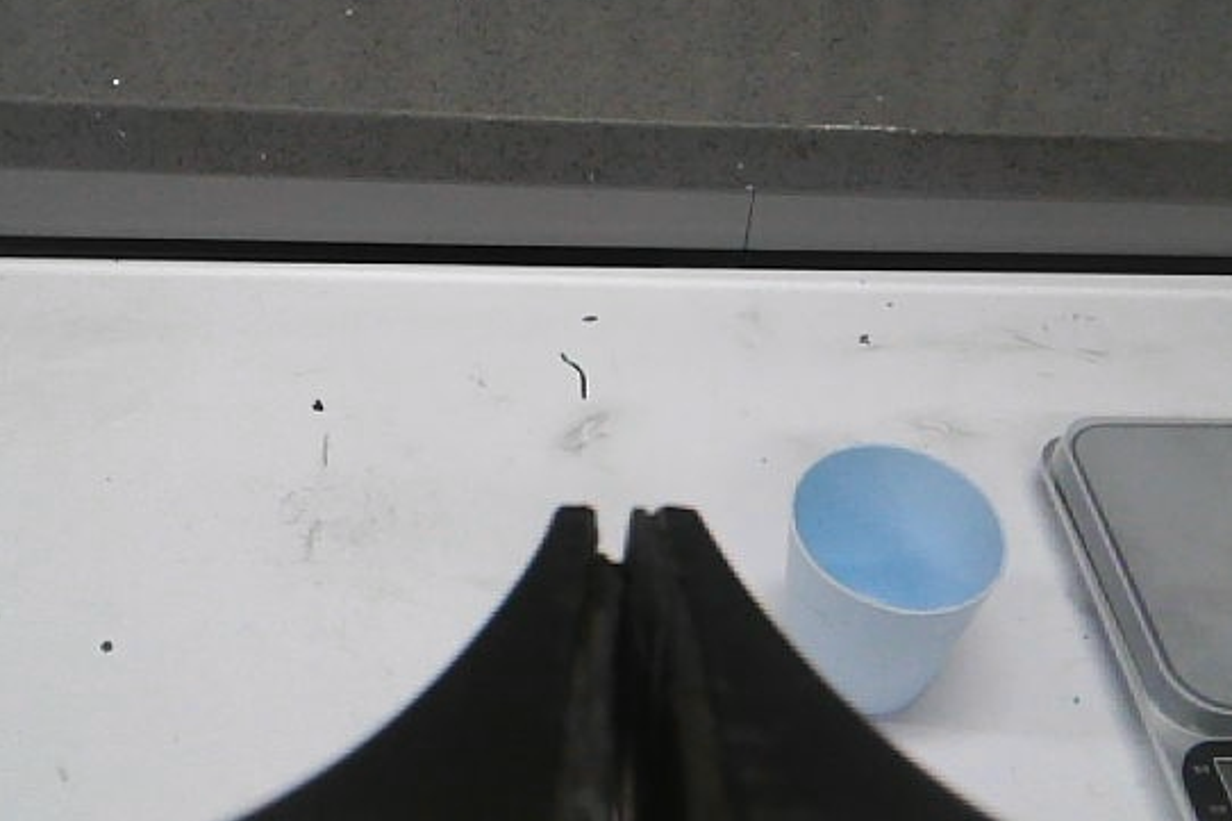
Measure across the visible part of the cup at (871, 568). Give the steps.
Real span ~ 7.3 cm
Endpoints: (792, 518), (965, 627)
Apparent span = sqrt((965 - 792)**2 + (627 - 518)**2) = 204 px
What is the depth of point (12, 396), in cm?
52.8
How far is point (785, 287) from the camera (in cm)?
62.0
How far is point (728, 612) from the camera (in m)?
0.098
